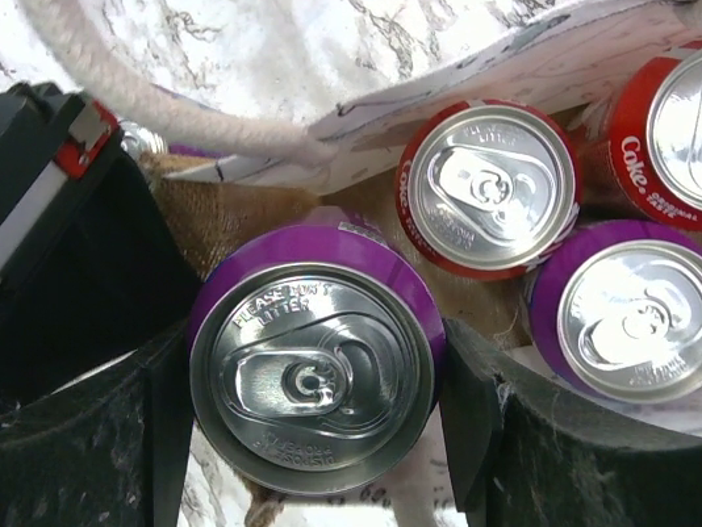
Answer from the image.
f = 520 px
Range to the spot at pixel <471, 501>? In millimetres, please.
Maybe 105 millimeters.
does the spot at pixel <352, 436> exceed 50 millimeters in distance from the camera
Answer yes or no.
yes
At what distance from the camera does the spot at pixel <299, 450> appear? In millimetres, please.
The depth is 118 millimeters.
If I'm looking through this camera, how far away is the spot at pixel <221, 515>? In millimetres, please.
Close to 335 millimeters.
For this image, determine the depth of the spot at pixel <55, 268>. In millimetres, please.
It's 125 millimeters away.
